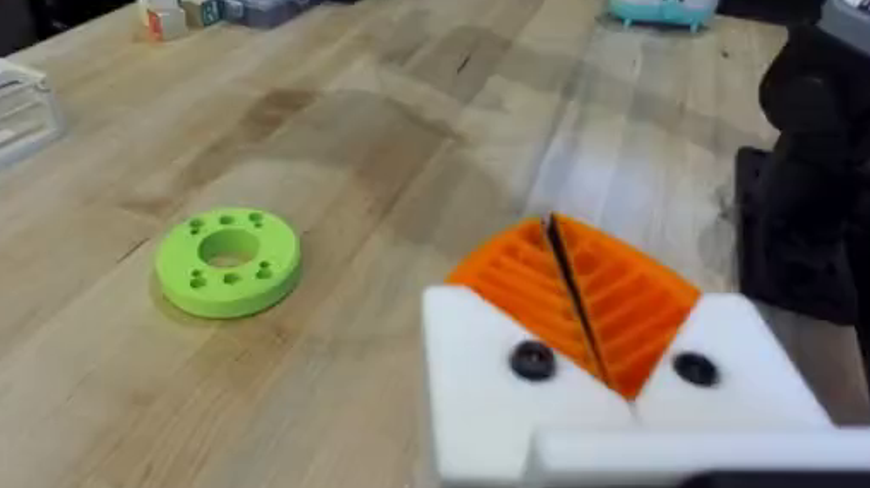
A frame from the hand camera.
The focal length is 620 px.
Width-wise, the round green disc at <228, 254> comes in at 9 cm.
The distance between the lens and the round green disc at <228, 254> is 41 cm.
